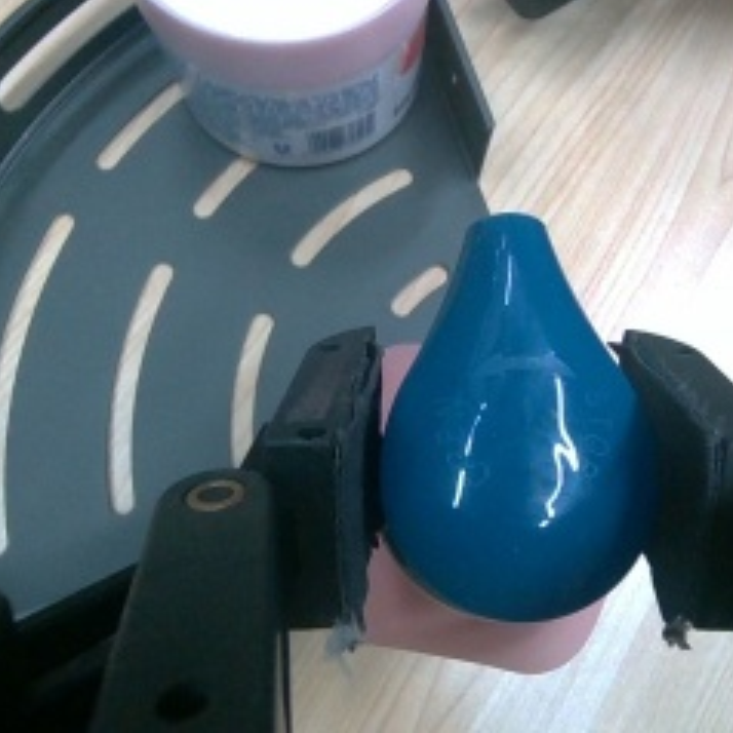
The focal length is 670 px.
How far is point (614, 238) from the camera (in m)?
0.255
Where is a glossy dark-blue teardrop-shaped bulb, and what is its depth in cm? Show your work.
Location: (515, 441)
Edge pixels: (518, 217), (518, 620)
Size in pixels = 620 − 217 = 403 px
Actual size ≈ 5.7 cm
Distance from the camera = focal length × actual size / size in pixels = 670 × 5.7 / 403 = 9.5 cm
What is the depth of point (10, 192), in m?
0.237
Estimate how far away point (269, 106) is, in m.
0.209
